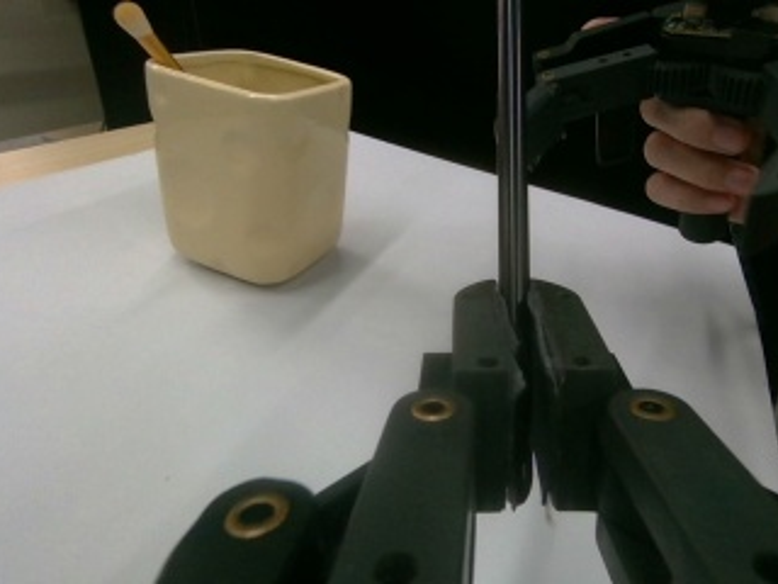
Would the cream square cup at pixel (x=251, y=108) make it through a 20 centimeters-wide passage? yes
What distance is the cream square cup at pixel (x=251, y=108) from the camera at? 9.5 inches
